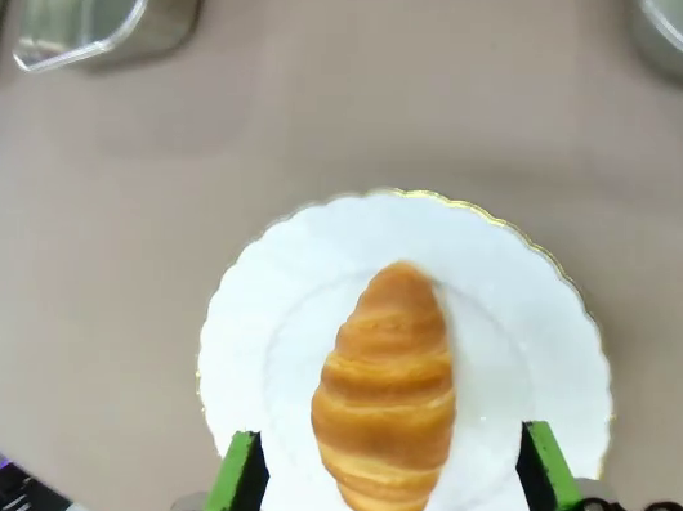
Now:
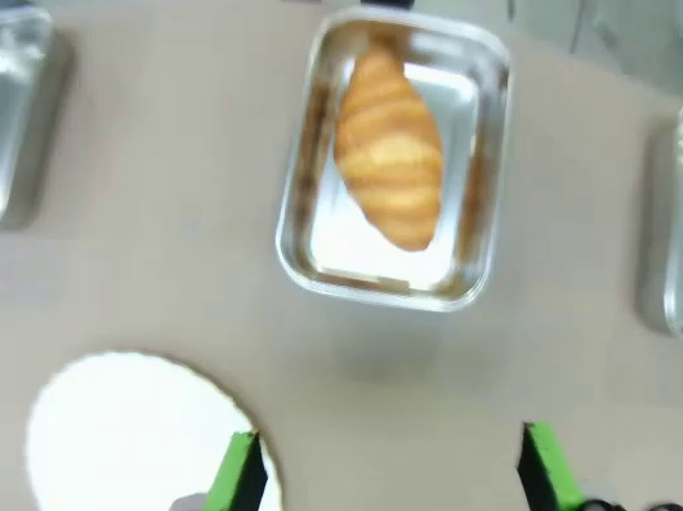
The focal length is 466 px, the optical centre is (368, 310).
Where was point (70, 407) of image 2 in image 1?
[265, 288]
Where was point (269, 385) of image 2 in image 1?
[604, 230]
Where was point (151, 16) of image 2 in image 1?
out of view
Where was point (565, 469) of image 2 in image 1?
on the gripper
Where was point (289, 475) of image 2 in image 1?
[621, 376]
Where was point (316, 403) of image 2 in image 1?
[670, 259]
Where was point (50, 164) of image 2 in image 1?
out of view
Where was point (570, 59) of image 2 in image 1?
out of view
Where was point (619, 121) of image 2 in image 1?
out of view
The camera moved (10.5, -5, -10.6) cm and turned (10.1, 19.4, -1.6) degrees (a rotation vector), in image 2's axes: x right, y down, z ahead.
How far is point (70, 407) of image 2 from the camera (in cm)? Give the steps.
Match in image 1: (265, 288)
Lens distortion: too large to triangulate
Depth by eye: about 30.3 cm
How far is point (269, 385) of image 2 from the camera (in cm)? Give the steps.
Match in image 1: (604, 230)
Lens distortion: too large to triangulate
Depth by eye: about 31.9 cm
